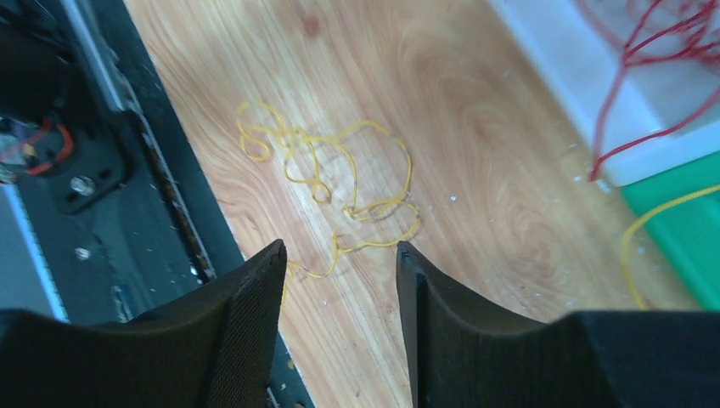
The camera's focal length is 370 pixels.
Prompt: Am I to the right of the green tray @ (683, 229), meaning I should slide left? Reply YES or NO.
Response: NO

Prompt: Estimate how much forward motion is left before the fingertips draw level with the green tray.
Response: 0.9 cm

